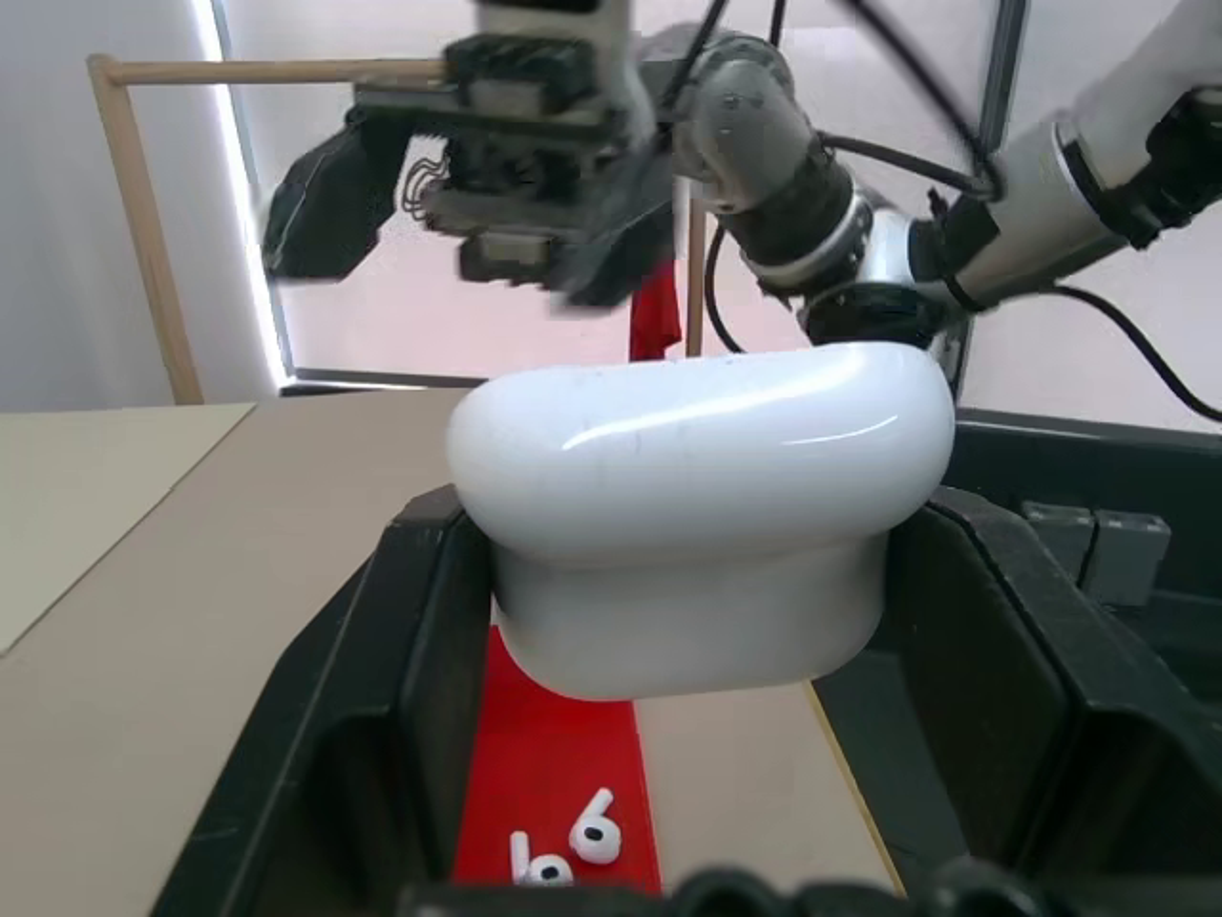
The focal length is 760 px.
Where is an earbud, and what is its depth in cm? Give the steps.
Location: (596, 839)
Endpoints: (595, 793), (595, 864)
Size in pixels = 864 - 793 = 71 px
Actual size: about 2.5 cm
Depth = focal length * actual size / size in pixels = 760 * 2.5 / 71 = 26.8 cm
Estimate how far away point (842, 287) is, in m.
0.375
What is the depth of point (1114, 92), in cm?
29.7
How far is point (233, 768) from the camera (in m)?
0.062
